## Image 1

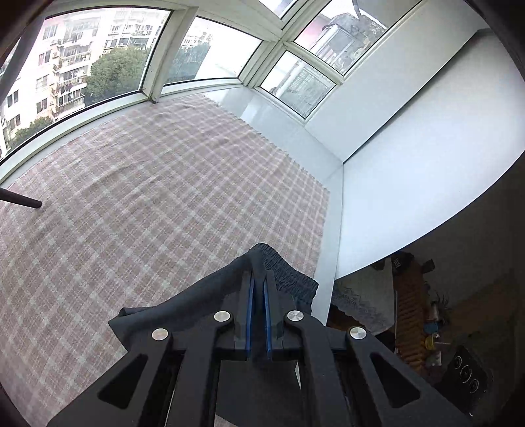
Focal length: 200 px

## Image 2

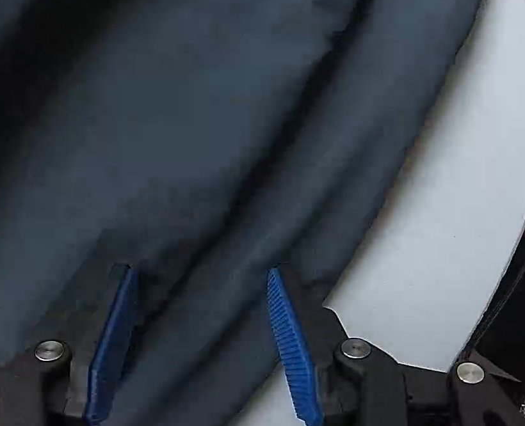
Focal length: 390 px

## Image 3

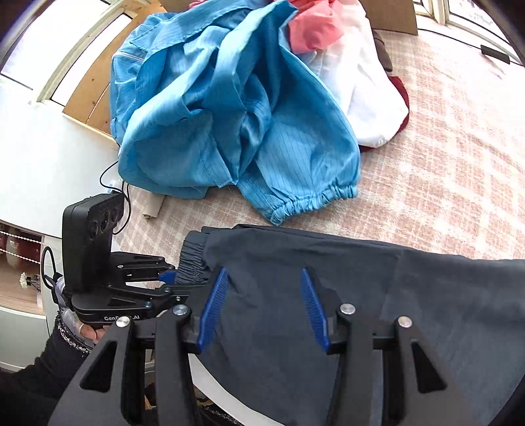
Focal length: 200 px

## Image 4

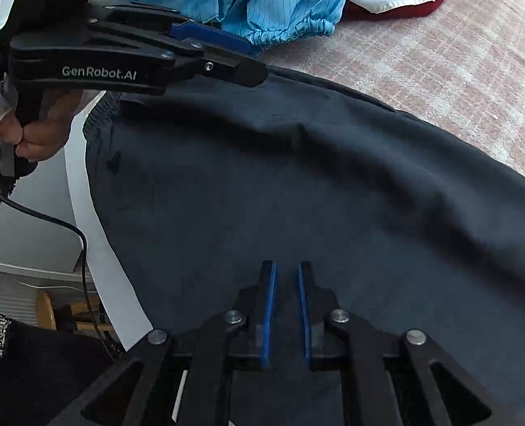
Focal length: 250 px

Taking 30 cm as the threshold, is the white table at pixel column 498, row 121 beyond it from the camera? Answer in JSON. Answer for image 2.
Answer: {"estimate": false}
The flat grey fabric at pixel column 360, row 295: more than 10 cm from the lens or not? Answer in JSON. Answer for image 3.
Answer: {"estimate": true}
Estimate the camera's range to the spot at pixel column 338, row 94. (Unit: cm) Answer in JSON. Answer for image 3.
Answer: {"estimate_cm": 13.7}
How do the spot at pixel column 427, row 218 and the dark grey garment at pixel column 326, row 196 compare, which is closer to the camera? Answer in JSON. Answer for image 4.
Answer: {"estimate": "spot at pixel column 427, row 218"}
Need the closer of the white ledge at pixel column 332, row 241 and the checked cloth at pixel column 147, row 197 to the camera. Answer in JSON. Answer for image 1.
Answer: {"estimate": "checked cloth"}
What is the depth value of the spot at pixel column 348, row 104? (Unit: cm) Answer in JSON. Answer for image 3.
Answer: {"estimate_cm": 13.8}
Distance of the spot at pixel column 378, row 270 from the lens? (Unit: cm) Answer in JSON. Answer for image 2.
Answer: {"estimate_cm": 12.3}
